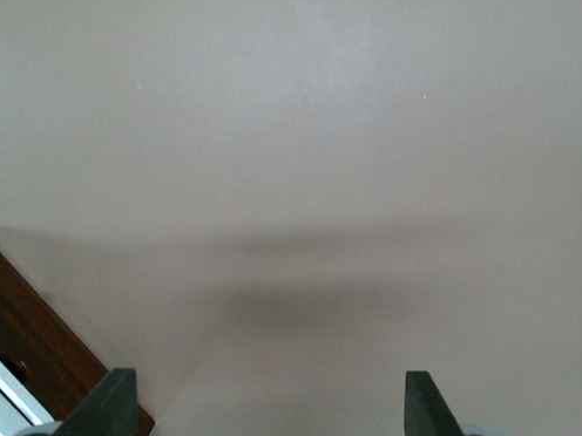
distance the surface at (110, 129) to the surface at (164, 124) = 6.5 cm
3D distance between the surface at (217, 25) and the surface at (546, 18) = 36.4 cm
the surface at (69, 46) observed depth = 52.1 cm
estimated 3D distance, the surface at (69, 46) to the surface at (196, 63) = 14.7 cm
